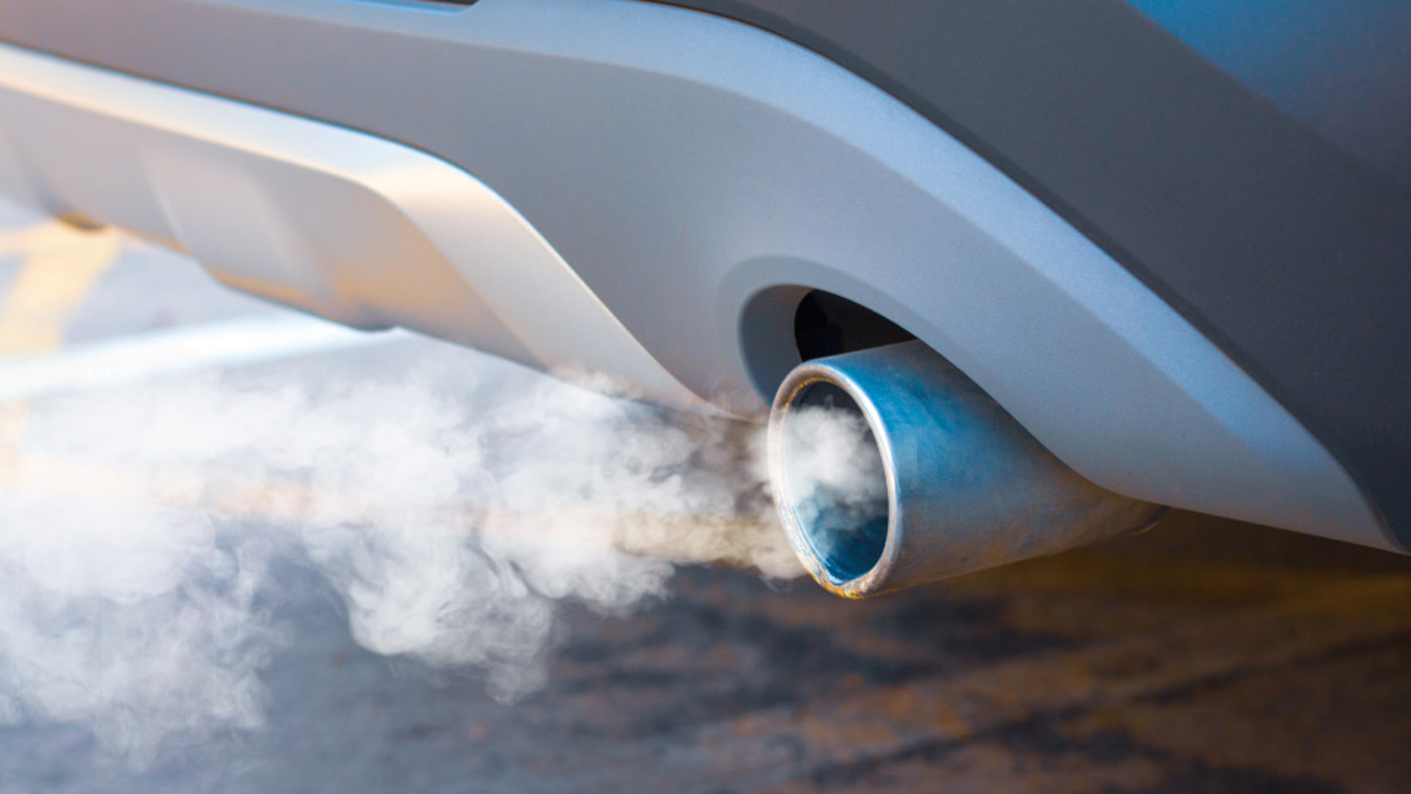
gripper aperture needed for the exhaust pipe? 7.9 centimeters
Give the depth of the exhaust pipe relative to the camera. 66.9 centimeters
